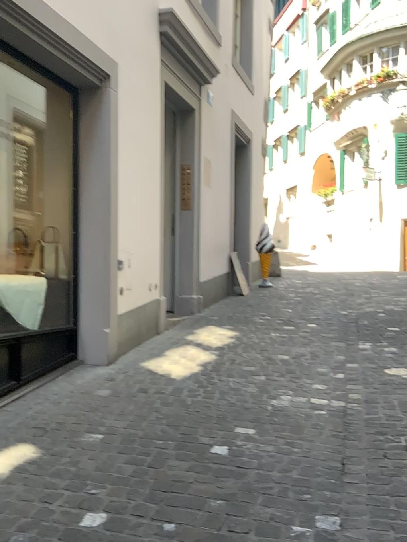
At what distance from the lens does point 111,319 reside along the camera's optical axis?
480 centimetres

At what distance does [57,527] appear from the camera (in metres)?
2.34

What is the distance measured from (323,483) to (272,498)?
0.89 feet

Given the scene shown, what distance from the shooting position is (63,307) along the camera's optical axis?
487 centimetres

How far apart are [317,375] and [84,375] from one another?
160 centimetres

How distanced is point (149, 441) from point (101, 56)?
282 cm

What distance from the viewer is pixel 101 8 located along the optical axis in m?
4.68

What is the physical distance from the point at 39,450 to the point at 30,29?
238 cm

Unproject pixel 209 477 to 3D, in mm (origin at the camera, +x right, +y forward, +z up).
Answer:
(27, 2793, -914)

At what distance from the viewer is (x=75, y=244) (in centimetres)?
498

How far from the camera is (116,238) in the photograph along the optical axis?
15.9ft

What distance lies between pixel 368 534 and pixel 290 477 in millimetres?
525

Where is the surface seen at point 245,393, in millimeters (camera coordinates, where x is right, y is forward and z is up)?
(265, 4001, -775)

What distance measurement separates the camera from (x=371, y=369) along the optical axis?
4.48 metres

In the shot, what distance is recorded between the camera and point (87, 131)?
16.0 feet

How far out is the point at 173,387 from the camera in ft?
13.5

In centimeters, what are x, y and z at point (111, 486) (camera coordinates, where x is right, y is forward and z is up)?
(-40, 269, -92)
